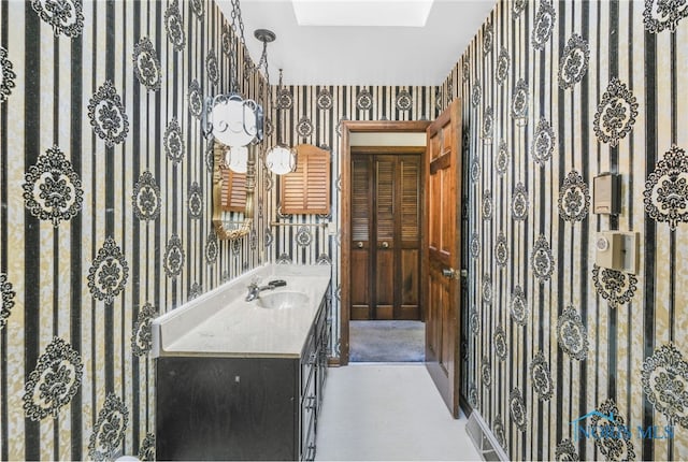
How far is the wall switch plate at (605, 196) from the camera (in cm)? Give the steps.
Opposite edges: (606, 172), (606, 214)
Real size ≈ 12.7 cm
Apparent size = 214 - 172 = 42 px
Focal length ≈ 340 px
Distance = focal length · real size / apparent size = 340 · 12.7 / 42 = 102.8 cm
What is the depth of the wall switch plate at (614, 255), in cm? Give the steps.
Opposite edges: (594, 252), (639, 252)
Real size ≈ 13.1 cm
Apparent size = 639 - 594 = 45 px
Distance = focal length · real size / apparent size = 340 · 13.1 / 45 = 99.0 cm
